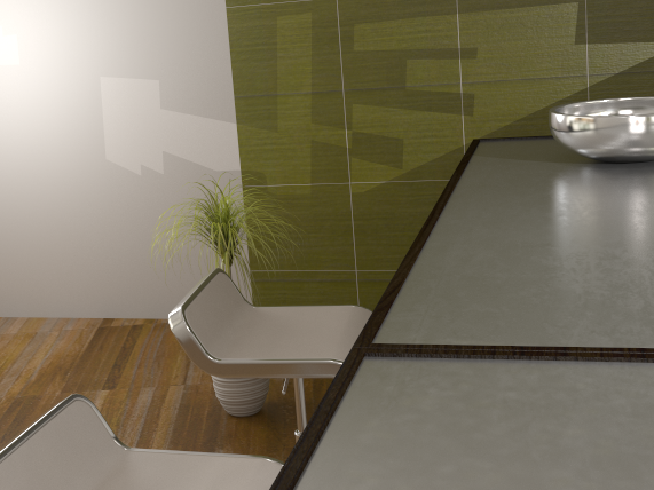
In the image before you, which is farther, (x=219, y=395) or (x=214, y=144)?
(x=214, y=144)

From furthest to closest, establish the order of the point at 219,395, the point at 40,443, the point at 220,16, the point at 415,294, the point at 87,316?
the point at 87,316
the point at 220,16
the point at 219,395
the point at 40,443
the point at 415,294

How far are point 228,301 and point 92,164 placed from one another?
2.66 m

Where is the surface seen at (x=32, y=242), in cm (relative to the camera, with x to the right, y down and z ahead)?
(-151, -1, 512)

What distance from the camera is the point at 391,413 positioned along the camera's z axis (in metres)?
0.92

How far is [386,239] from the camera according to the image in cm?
470

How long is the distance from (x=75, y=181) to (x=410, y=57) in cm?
178

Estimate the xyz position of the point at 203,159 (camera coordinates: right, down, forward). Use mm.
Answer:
(-589, -406, 4799)

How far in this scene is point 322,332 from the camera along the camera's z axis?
2368mm

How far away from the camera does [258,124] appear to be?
15.4 feet

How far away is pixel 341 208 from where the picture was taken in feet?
15.4

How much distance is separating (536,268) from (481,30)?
319cm

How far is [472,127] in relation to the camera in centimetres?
449

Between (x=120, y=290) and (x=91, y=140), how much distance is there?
771 millimetres

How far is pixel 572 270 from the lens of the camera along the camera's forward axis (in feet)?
4.35

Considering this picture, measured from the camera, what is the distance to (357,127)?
460 centimetres

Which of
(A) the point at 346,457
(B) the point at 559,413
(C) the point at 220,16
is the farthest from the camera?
(C) the point at 220,16

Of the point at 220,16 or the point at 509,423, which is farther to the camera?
the point at 220,16

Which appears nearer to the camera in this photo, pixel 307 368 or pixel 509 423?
pixel 509 423

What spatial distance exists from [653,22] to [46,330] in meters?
3.13

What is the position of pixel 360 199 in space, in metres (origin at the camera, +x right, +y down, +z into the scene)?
(0.15, -0.21, 4.68)

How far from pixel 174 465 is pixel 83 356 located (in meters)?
2.97

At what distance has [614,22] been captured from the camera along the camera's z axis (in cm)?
425
